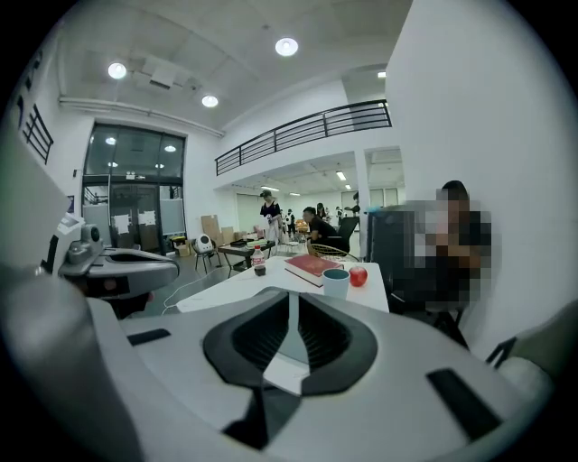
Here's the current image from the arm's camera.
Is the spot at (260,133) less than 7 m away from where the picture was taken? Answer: Yes.
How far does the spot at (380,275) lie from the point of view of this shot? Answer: I'd say 0.55 m.
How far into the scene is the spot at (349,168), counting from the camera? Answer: I'd estimate 4.07 m.
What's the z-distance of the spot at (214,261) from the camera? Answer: About 3.31 m.
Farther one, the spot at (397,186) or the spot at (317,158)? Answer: The spot at (397,186), by depth.
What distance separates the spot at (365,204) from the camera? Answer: Roughly 2.63 m.
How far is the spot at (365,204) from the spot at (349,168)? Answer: Somewhere around 2.09 m.
